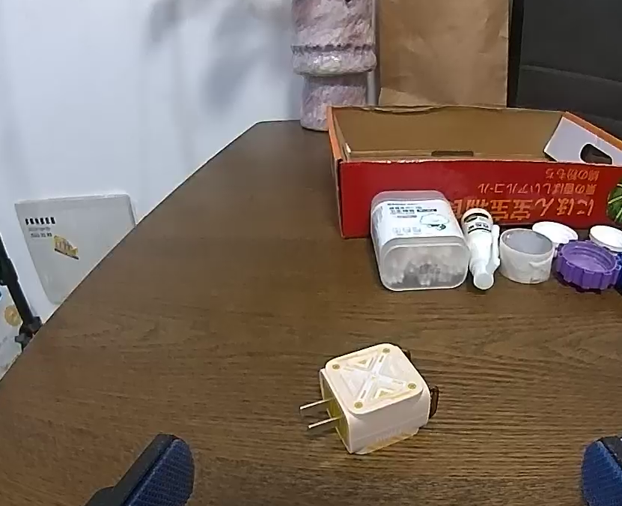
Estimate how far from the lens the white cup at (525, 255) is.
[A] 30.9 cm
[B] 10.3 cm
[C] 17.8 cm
[A]

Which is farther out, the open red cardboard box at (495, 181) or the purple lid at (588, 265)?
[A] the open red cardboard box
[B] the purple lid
[A]

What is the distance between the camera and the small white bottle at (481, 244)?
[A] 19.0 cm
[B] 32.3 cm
[B]

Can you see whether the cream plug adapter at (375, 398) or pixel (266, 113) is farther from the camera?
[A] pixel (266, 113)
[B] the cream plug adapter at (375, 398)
[A]

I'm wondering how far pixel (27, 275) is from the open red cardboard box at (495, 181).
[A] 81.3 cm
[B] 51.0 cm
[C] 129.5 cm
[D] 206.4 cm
[C]

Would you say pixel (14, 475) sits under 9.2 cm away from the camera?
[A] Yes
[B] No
[B]

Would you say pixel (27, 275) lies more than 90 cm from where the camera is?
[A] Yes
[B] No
[A]

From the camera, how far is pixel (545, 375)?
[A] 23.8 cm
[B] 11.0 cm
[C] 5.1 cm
[A]

